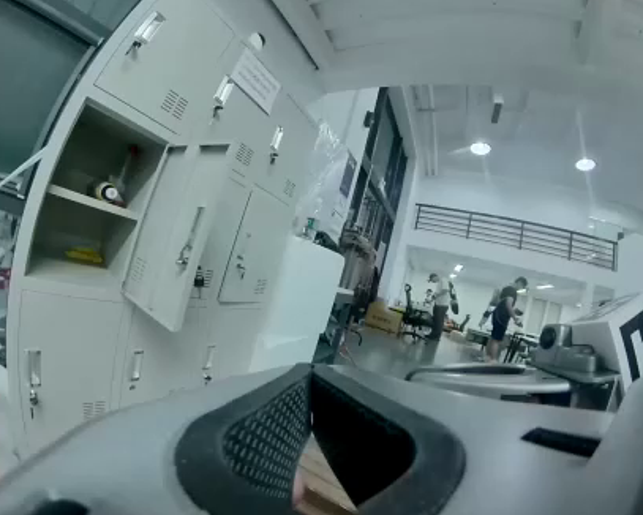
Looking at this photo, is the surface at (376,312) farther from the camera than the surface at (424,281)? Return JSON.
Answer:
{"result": false}
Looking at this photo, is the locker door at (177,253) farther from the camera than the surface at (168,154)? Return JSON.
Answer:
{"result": false}
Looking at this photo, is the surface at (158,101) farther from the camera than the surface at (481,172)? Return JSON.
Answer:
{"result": false}
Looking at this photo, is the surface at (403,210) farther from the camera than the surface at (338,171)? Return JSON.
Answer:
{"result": true}
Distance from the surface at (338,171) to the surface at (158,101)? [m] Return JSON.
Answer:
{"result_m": 1.12}
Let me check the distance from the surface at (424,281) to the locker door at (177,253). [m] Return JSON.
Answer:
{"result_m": 5.85}
